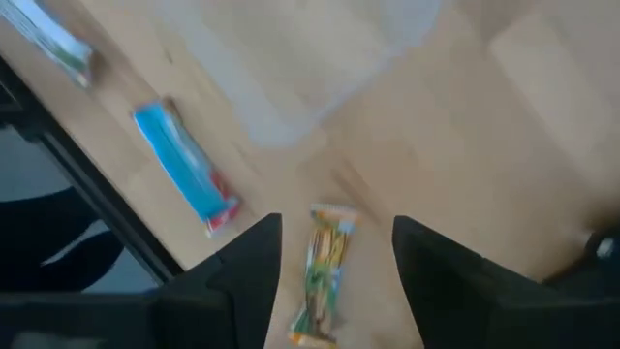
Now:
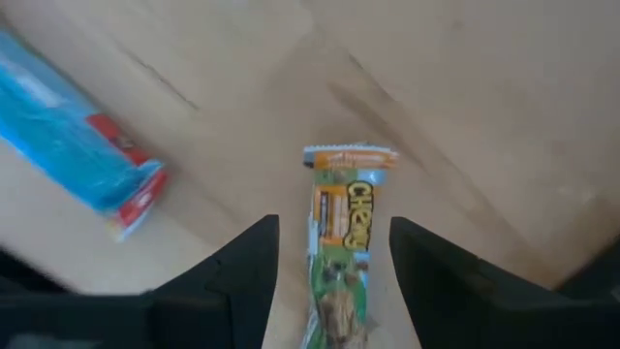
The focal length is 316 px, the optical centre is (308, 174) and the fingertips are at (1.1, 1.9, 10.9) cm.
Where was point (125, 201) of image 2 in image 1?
[214, 216]
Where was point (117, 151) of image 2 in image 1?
[217, 190]
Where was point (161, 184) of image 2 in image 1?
[234, 211]
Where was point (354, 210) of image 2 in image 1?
[334, 243]
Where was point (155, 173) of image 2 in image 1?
[233, 204]
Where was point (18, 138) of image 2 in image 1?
[173, 172]
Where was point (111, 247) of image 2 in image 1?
[201, 240]
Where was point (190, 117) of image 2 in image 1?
[254, 178]
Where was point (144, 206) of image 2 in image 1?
[223, 221]
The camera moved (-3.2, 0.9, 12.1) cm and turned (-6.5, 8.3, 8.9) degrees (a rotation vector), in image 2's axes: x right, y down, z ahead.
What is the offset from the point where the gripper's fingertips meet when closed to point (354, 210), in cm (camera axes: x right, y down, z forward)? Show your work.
Same point in image 1: (334, 243)
Lens distortion: small
Without the rotation = (334, 243) rotated by (6.5, -8.3, -8.9) degrees = (296, 205)
Shift in x = 296 - 354 = -58 px
Pixels from centre = 296 - 308 = -12 px
Depth = (focal length * move right - pixels from centre * move ahead) / shift = (316 * (-3.2) - (-12) * 12.1) / (-58) = (-1011.2 - (-145.2)) / (-58) = -866 / (-58) = 14.9 cm
Right of the camera = (x - centre x) * depth / focal length = (354 - 308) * 14.9 / 316 = 2.2 cm
Down from the camera = (y - centre y) * depth / focal length = (210 - 174) * 14.9 / 316 = 1.7 cm
From the fingertips = (right, down, depth) - fingertips = (2.2, 1.7, 14.9) - (1.1, 1.9, 10.9) = (1.1, -0.2, 4.0) cm
Is that point where the fingertips would close? no
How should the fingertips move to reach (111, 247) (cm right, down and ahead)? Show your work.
Same point in image 1: (201, 240)
Lens distortion: small
Without the rotation = (201, 240) rotated by (6.5, -8.3, -8.9) degrees = (159, 226)
Shift in x = 159 - 111 = 48 px
Pixels from centre = 159 - 308 = -149 px
Depth = (focal length * move right - pixels from centre * move ahead) / shift = (316 * (-3.2) - (-149) * 12.1) / 48 = (-1011.2 - (-1802.9)) / 48 = 791.7 / 48 = 16.5 cm
Right of the camera = (x - centre x) * depth / focal length = (111 - 308) * 16.5 / 316 = -10.3 cm
Down from the camera = (y - centre y) * depth / focal length = (247 - 174) * 16.5 / 316 = 3.8 cm
From the fingertips = (right, down, depth) - fingertips = (-10.3, 3.8, 16.5) - (1.1, 1.9, 10.9) = (-11.4, 1.9, 5.6) cm
Is that point where the fingertips would close? no
